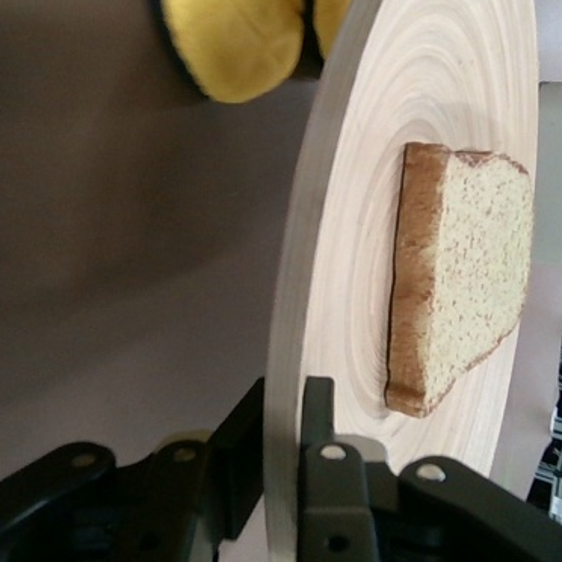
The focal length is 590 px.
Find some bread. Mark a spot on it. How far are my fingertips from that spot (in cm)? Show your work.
Where the fingertips would meet: at (286, 433), depth ≈ 16.4 cm
Bread: at (464, 224), depth ≈ 24.8 cm
Forward = object depth - fingertip depth = 24.8 - 16.4 = 8.4 cm
Right of the fingertips ≈ 7.0 cm
Down from the fingertips ≈ -5.7 cm
Distance = √(forward² + right² + down²) = √(8.4² + 7.0² + (-5.7)²) = 12.3 cm
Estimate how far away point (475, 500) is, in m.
0.10
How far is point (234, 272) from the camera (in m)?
0.29
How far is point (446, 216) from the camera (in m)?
0.23
